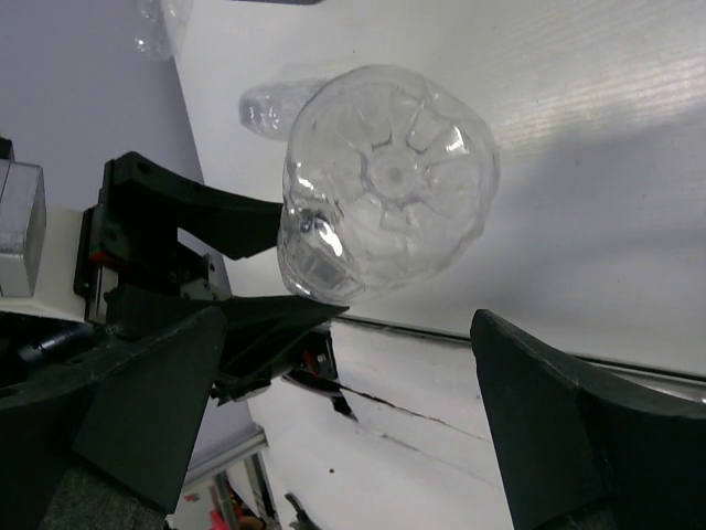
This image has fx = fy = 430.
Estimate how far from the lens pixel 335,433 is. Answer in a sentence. Seen from the camera, pixel 335,433 lies at a depth of 25.7 inches.
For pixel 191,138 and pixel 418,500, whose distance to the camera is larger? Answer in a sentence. Of pixel 191,138 and pixel 418,500, the one sitting further away is pixel 191,138.
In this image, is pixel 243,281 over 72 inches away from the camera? No
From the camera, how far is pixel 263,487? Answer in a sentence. The scene depth at pixel 263,487 is 41.0 inches.
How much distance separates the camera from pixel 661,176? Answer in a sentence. In camera coordinates, pixel 661,176 has a depth of 9.6 inches.
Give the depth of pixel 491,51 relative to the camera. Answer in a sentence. The camera is separated from pixel 491,51 by 12.0 inches.
